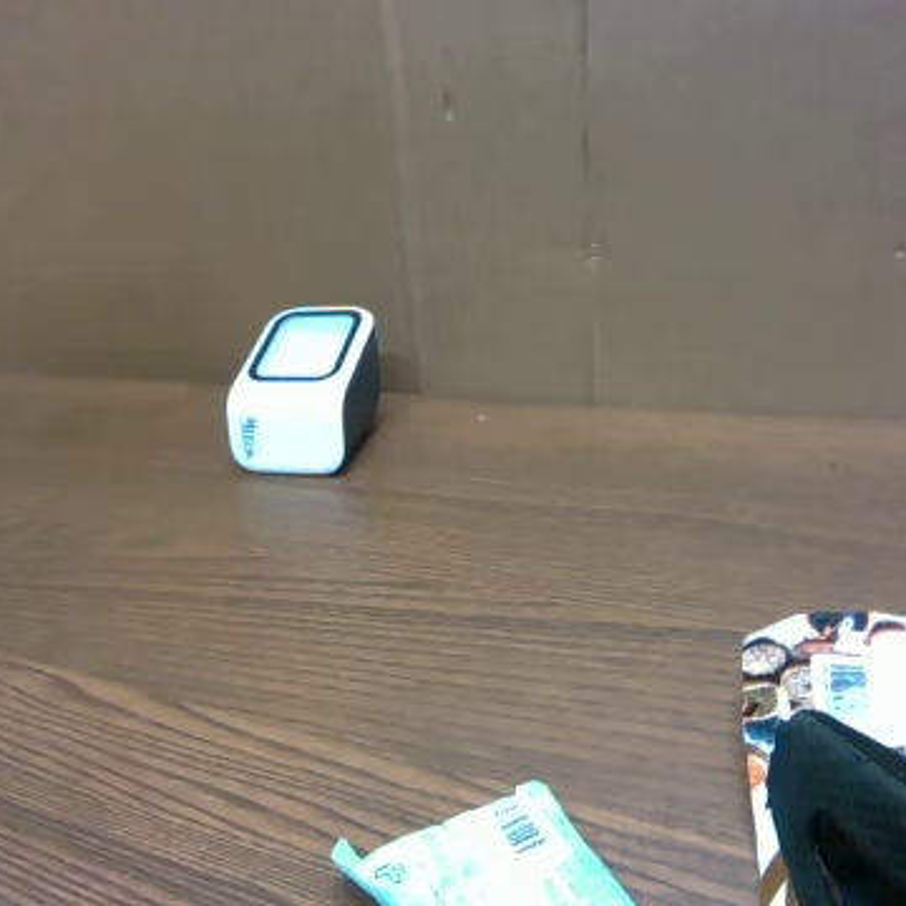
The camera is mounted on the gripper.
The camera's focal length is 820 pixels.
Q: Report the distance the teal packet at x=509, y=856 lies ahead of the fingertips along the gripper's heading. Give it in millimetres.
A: 114 mm or so.
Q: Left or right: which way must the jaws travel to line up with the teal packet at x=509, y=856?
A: Hmm, right.
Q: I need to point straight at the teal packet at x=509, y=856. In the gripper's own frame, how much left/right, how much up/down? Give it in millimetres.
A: Move the gripper 40 mm right and 159 mm down.
